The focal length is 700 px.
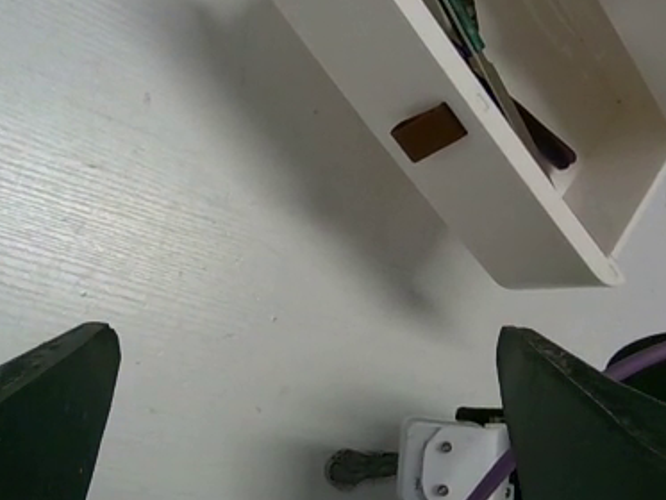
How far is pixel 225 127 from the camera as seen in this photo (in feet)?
1.40

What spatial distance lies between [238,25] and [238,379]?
0.22m

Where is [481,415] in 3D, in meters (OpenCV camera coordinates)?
(0.081, 0.090, 0.380)

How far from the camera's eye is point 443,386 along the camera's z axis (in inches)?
19.72

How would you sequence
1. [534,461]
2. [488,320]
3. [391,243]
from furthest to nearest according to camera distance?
[488,320] > [391,243] > [534,461]

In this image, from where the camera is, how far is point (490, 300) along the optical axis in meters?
0.54

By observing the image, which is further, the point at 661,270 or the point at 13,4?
the point at 661,270

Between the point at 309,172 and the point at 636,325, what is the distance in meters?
0.36

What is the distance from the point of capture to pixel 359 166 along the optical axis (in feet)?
1.57

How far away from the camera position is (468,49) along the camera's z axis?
405 mm

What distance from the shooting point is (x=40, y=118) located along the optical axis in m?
0.37

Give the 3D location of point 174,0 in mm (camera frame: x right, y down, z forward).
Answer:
(-94, -147, 415)

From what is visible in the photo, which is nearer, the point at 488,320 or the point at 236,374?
the point at 236,374

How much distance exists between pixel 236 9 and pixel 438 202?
174 millimetres

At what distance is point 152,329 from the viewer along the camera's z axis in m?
0.39

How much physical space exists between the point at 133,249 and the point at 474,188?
0.621 feet

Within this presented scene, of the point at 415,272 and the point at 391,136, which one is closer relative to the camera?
the point at 391,136

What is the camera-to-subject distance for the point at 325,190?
18.16 inches

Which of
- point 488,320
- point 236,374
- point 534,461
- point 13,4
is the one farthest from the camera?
point 488,320

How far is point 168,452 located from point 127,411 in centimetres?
3.4

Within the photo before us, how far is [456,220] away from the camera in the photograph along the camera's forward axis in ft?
1.34

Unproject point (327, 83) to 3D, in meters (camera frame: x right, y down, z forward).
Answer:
(-0.003, -0.111, 0.470)

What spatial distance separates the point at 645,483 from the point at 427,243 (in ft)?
1.40
